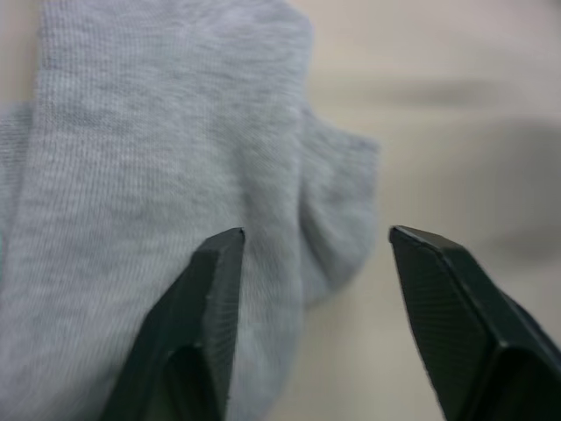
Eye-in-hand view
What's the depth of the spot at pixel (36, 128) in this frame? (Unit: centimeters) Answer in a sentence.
The estimated depth of the spot at pixel (36, 128) from the camera is 8.4 cm.
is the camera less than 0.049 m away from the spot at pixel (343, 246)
No.
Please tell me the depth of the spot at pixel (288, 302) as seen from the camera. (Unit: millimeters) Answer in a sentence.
From the viewpoint of this photo, the spot at pixel (288, 302) is 97 mm away.
